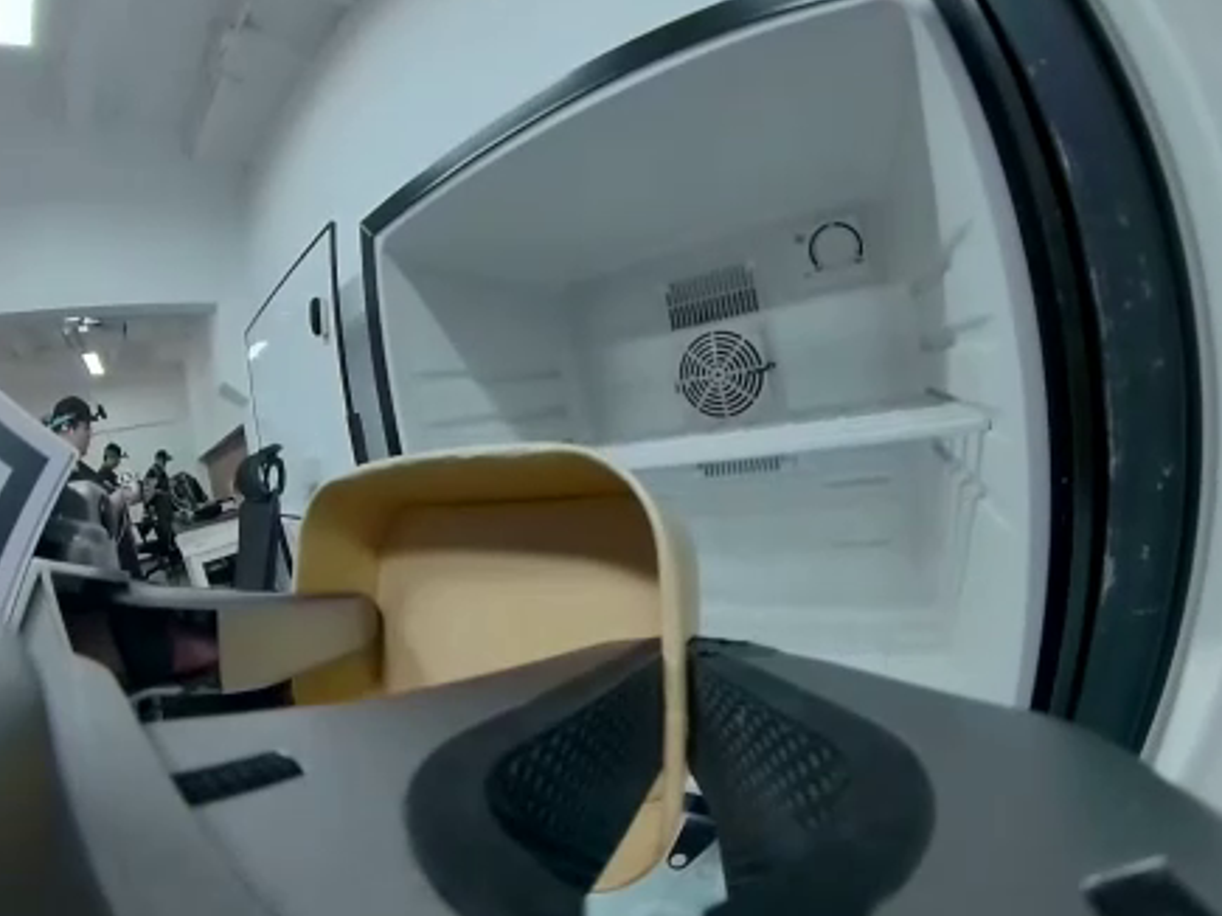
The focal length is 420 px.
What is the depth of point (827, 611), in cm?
38.9
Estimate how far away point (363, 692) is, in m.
0.144
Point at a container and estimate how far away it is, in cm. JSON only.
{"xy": [490, 588], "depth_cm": 14.8}
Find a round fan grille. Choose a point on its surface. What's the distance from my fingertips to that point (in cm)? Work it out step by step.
Where the fingertips would meet: at (650, 628), depth ≈ 10.7 cm
Round fan grille: at (712, 372), depth ≈ 39.7 cm
Ahead = object depth - fingertip depth = 39.7 - 10.7 = 29.0 cm
Right of the fingertips ≈ 4.1 cm
Down from the fingertips ≈ -10.8 cm
Distance = sqrt(ahead^2 + right^2 + down^2) = sqrt(29.0^2 + 4.1^2 + (-10.8)^2) = 31.2 cm
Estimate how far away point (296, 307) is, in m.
1.120
